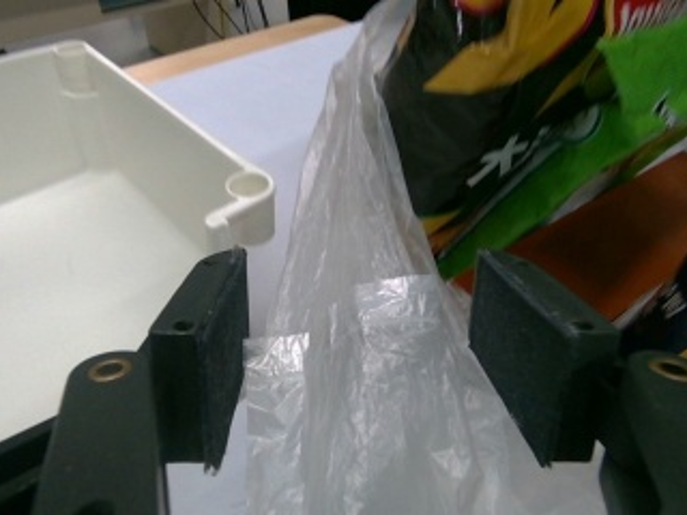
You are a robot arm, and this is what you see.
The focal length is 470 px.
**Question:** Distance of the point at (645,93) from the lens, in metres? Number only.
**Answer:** 0.163

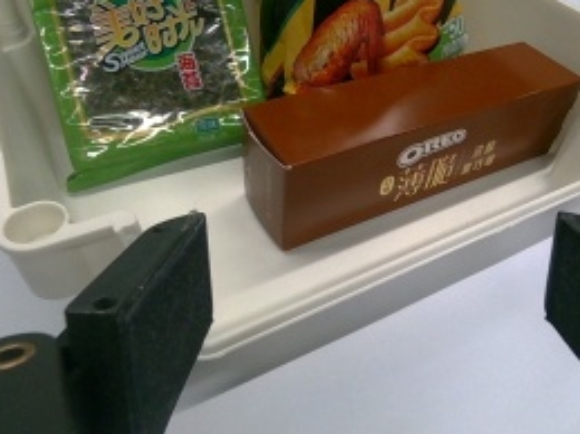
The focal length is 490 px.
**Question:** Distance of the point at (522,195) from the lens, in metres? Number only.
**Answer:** 0.265

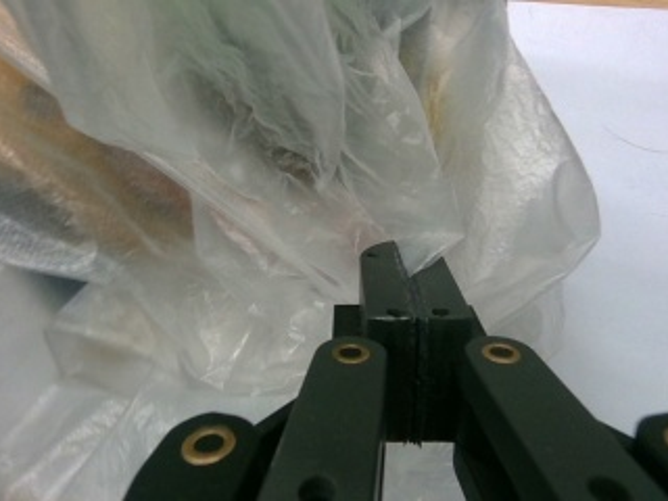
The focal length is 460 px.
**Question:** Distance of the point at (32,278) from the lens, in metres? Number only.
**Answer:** 0.199

